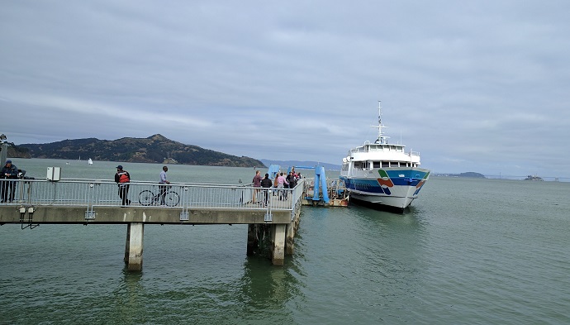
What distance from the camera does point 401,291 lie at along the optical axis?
1533 centimetres

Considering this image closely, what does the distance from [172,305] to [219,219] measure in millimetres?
3715

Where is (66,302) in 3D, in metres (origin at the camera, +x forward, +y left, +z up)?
(12.35, 6.92, -4.42)

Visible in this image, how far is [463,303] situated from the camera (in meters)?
14.1

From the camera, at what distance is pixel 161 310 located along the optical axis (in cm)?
1229

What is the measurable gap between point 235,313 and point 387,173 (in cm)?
3013

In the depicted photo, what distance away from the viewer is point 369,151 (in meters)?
47.1

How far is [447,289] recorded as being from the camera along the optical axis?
15672 millimetres

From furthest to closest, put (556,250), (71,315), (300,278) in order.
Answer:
1. (556,250)
2. (300,278)
3. (71,315)

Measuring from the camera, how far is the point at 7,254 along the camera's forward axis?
17094 millimetres

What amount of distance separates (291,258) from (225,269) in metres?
3.46

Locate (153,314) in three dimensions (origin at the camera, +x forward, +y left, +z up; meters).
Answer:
(11.95, 4.04, -4.66)

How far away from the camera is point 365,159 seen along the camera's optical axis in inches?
1773

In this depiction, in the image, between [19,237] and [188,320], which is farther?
[19,237]

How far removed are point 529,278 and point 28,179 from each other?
2116 centimetres

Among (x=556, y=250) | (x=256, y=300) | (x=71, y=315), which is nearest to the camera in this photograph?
(x=71, y=315)

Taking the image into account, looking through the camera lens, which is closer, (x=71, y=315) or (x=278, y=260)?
(x=71, y=315)

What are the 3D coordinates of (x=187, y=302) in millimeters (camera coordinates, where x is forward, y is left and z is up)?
(13039, 3247, -4670)

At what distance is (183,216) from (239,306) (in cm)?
402

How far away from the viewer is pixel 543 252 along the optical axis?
2409cm

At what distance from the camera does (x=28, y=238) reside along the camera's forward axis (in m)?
20.3

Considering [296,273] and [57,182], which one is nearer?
[57,182]

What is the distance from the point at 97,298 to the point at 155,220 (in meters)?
3.24
